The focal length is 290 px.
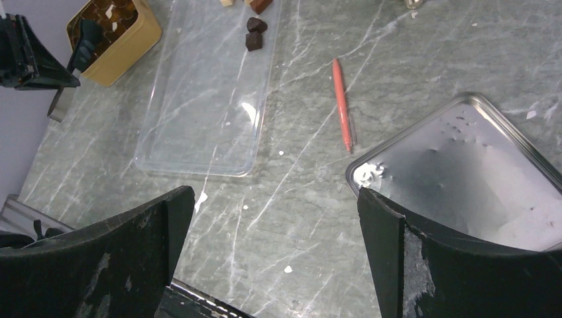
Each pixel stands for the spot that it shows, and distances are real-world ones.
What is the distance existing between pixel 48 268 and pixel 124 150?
1.834ft

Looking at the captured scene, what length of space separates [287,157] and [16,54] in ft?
1.403

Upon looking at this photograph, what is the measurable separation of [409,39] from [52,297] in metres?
0.438

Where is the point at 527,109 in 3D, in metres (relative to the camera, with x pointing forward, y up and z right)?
(0.316, 0.054, 0.268)

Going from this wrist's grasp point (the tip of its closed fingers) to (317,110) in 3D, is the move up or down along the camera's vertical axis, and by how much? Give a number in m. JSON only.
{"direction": "up", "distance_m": 0.086}

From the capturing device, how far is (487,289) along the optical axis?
0.055 meters

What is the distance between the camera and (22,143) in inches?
25.98

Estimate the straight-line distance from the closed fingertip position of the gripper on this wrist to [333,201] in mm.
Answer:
237

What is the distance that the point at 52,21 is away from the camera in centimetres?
66.7

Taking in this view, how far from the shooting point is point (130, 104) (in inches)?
22.83

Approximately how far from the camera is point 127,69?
1.998 feet

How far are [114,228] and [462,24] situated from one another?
0.440m

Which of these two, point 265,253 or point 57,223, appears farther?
point 57,223

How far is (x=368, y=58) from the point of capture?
1.326 ft

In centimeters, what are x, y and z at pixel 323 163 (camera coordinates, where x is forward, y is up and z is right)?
(39.1, -0.8, 5.0)

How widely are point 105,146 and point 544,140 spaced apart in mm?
696

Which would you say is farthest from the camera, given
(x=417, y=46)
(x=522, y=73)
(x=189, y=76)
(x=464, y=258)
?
(x=189, y=76)

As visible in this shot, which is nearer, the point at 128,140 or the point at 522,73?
the point at 522,73

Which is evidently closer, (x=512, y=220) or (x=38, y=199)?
(x=512, y=220)

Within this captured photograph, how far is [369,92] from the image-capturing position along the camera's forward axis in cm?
39.2

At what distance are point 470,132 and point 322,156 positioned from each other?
0.179m

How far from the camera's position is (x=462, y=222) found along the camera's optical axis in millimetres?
314

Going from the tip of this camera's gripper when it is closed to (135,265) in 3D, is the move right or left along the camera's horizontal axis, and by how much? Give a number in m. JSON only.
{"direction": "left", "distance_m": 0.043}

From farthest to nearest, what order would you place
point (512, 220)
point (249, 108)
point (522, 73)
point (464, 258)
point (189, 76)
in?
point (189, 76)
point (249, 108)
point (522, 73)
point (512, 220)
point (464, 258)

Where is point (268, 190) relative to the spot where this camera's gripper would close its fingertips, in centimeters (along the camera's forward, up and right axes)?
(26.4, -2.8, -1.9)

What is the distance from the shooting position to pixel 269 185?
1.361 feet

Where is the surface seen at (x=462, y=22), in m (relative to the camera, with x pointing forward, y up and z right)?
(0.367, 0.174, 0.227)
